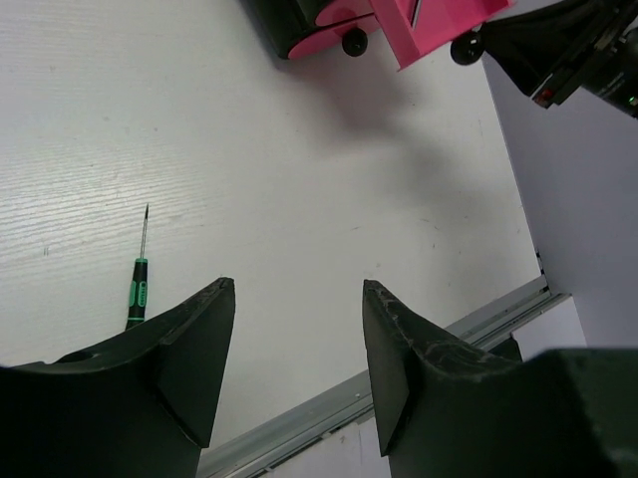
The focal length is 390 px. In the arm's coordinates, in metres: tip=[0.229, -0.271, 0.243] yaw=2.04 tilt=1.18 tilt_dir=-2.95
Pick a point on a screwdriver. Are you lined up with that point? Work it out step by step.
Screwdriver: at (138, 293)
Where the gripper would land, going straight down: (163, 309)
Error right in the image ≈ -0.023 m
Error up in the image ≈ 0.013 m
Image right, in the arm's axes = (cos(yaw), sin(yaw)) = (cos(2.04), sin(2.04)) = (-0.452, 0.892)
Image up, in the arm's axes = (-sin(yaw), cos(yaw)) = (-0.892, -0.452)
Move = error right × image right + error up × image up = -0.023 × (-0.452, 0.892) + 0.013 × (-0.892, -0.452) = (-0.001, -0.026) m
New position = tip + move = (0.229, -0.271) + (-0.001, -0.026) = (0.228, -0.297) m
Distance to move = √((-0.001)² + (-0.026)²) = 0.026 m
Lined up (within 0.02 m)? 0.026 ≥ 0.02, so no
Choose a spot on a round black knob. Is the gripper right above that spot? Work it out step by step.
Round black knob: at (355, 40)
Where the gripper would land, going straight down: (163, 309)
Error right in the image ≈ 0.160 m
Error up in the image ≈ 0.287 m
Image right, in the arm's axes = (cos(yaw), sin(yaw)) = (cos(2.04), sin(2.04)) = (-0.452, 0.892)
Image up, in the arm's axes = (-sin(yaw), cos(yaw)) = (-0.892, -0.452)
Move = error right × image right + error up × image up = 0.160 × (-0.452, 0.892) + 0.287 × (-0.892, -0.452) = (-0.328, 0.013) m
New position = tip + move = (0.229, -0.271) + (-0.328, 0.013) = (-0.099, -0.258) m
Distance to move = √((-0.328)² + 0.013²) = 0.328 m
Lined up (within 0.02 m)? 0.328 ≥ 0.02, so no
